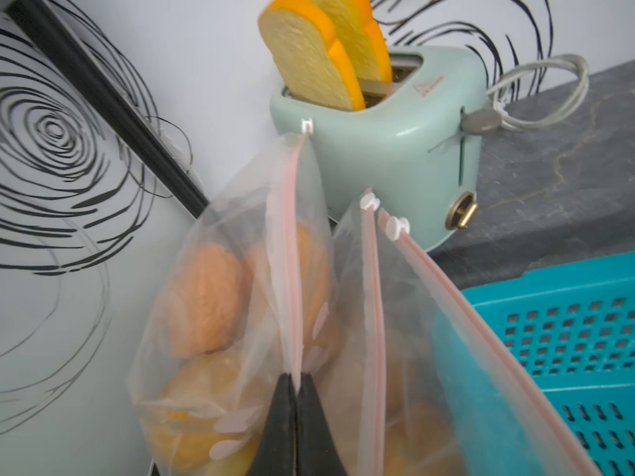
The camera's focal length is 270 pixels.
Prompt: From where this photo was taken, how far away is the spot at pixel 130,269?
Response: 35.1 cm

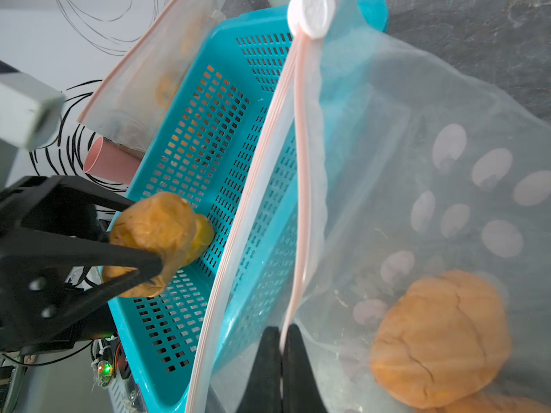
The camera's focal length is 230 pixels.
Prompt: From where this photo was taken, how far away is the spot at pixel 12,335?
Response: 13.1 cm

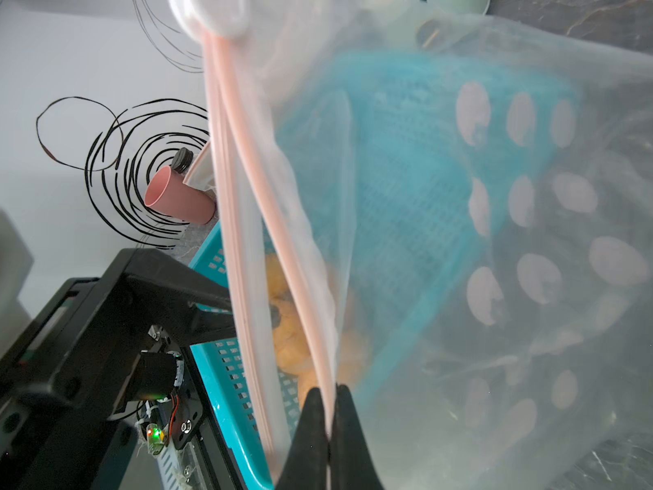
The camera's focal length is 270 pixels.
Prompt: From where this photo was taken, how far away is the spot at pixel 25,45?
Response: 41.0 cm

